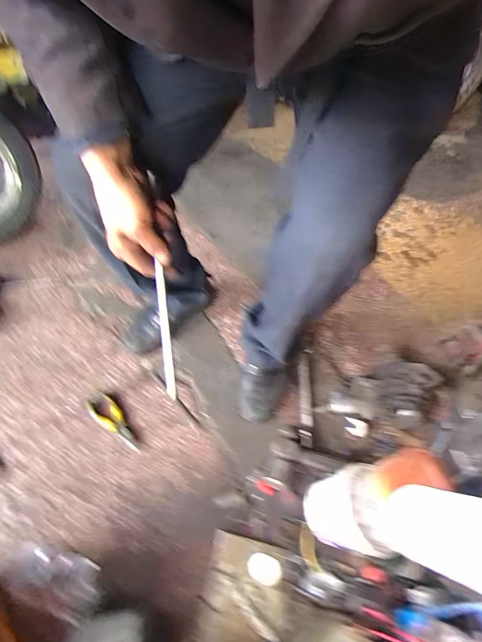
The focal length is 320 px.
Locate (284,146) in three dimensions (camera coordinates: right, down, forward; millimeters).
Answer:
(197, -798, 1480)

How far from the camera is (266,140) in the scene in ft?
4.818

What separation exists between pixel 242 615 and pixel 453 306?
0.904 m

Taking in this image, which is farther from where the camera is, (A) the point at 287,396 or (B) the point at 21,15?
(A) the point at 287,396

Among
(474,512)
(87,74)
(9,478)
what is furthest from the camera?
(9,478)

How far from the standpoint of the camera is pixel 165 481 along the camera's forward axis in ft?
2.038

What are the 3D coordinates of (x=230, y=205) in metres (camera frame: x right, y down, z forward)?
(-0.039, -0.425, 1.187)

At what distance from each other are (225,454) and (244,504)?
11.0 cm

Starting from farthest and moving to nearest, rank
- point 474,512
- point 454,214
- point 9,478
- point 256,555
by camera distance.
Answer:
1. point 454,214
2. point 9,478
3. point 256,555
4. point 474,512

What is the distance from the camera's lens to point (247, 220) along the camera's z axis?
1.210 meters

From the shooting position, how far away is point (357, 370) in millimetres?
787

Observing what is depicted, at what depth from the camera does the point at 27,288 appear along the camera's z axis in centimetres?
91.9

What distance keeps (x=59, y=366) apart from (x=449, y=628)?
0.809 m

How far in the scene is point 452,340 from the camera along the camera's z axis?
82.5 cm

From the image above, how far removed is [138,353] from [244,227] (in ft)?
2.080

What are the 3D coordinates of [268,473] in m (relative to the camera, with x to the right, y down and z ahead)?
(0.052, 0.284, 0.603)

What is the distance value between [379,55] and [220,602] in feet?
2.466

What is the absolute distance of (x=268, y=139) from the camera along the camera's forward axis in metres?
1.470

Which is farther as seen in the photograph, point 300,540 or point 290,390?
point 290,390

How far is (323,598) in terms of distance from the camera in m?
0.510

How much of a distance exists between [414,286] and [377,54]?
0.789 meters

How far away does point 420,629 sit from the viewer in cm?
36.6

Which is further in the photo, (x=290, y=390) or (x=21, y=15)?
(x=290, y=390)
